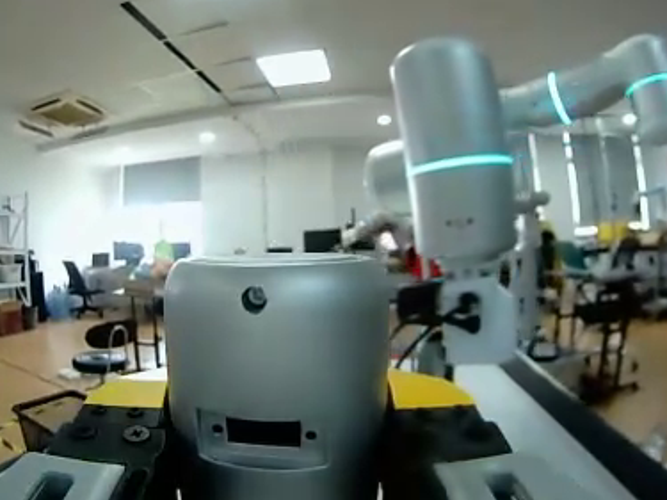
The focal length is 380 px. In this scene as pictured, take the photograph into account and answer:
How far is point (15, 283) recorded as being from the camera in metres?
3.33

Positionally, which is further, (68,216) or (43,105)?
(68,216)

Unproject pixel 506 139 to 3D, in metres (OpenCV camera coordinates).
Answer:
(0.154, -0.092, 0.297)

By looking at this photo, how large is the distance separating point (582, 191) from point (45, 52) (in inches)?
244.80

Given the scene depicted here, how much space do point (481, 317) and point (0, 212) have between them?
5095mm

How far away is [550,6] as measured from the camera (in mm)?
2097

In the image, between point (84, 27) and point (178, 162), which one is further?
point (178, 162)

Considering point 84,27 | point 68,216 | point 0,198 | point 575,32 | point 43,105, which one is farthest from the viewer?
point 68,216

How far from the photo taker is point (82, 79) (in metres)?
2.65

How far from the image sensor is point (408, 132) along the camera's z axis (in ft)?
1.01

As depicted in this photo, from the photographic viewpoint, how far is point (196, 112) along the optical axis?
3.94 m

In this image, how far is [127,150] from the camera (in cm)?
456.4

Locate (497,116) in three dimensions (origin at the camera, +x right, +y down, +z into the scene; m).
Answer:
(0.143, -0.109, 0.288)

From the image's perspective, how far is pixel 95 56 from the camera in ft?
7.70

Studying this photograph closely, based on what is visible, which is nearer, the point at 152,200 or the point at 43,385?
the point at 43,385

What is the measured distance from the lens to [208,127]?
429.8 cm

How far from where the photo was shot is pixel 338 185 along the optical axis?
16.027 feet

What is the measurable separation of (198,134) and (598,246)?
5122mm

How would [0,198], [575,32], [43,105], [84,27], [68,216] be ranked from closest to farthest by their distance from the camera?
[84,27]
[575,32]
[43,105]
[0,198]
[68,216]

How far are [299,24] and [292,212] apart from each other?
8.941 ft

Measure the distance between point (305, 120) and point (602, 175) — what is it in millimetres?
3894

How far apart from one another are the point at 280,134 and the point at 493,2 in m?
3.22

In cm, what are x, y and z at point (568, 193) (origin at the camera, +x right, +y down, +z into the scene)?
(334.5, -69.6, 454.4)
